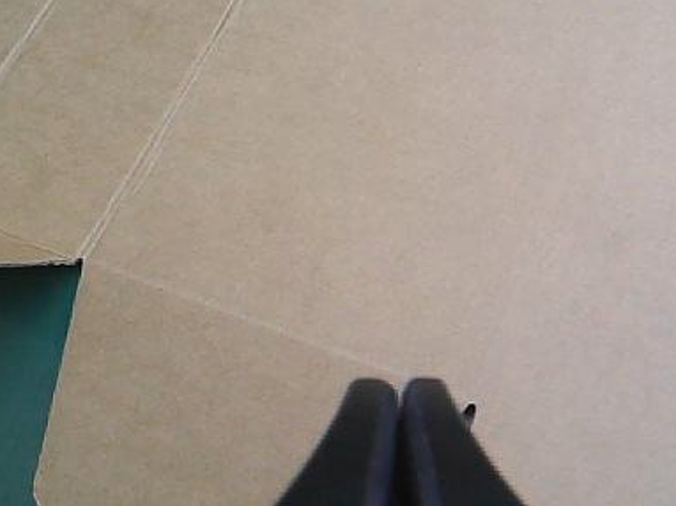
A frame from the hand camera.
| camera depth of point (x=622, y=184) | 34.5cm |
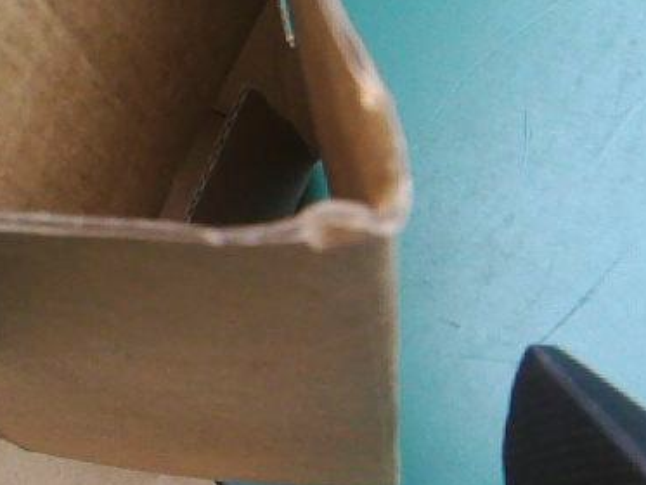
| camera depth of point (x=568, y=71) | 27.6cm |
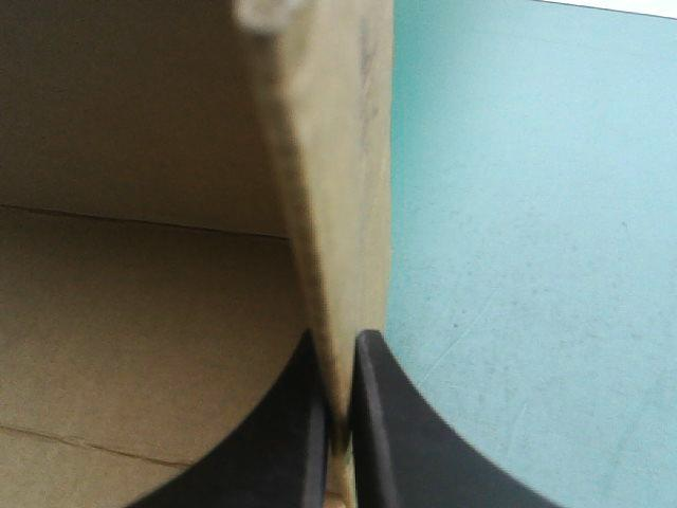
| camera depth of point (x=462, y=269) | 29.6cm |
